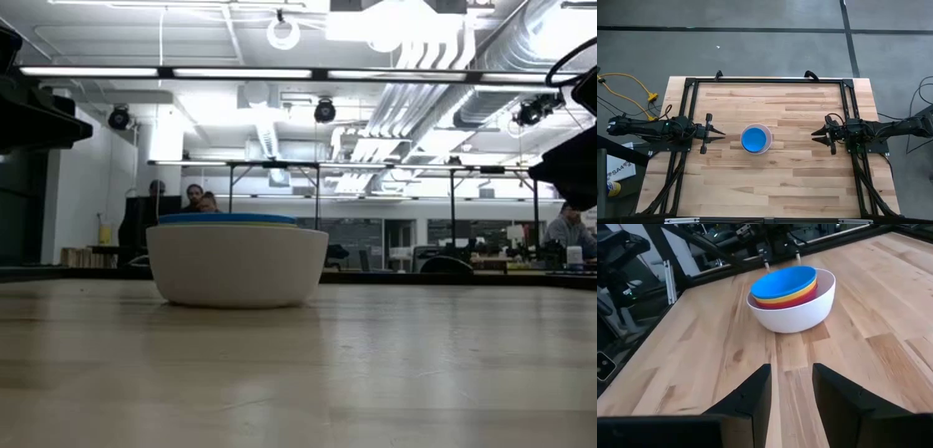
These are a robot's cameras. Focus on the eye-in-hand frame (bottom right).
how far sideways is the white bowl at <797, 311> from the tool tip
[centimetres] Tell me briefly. Roughly 2.2 centimetres right for the white bowl at <797, 311>.
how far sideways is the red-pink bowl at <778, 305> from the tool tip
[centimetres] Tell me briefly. Roughly 0.6 centimetres left for the red-pink bowl at <778, 305>.
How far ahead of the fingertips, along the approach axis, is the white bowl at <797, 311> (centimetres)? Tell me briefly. 20.2 centimetres ahead.
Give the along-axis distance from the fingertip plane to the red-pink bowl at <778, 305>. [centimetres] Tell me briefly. 22.9 centimetres along the approach axis.
